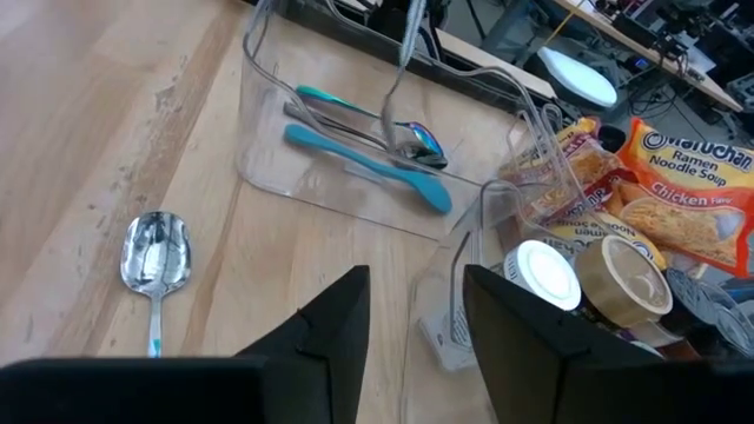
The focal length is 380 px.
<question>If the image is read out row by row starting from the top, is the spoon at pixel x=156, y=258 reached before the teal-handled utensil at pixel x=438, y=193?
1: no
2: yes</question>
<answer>1</answer>
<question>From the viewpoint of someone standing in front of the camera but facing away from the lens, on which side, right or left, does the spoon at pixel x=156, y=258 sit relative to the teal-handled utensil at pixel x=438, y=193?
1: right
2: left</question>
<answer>2</answer>
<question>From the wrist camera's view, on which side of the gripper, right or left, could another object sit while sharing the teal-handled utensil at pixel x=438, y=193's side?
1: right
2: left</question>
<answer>1</answer>
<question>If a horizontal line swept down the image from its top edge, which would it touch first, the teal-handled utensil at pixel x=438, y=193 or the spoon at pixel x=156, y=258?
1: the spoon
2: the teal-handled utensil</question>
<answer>2</answer>
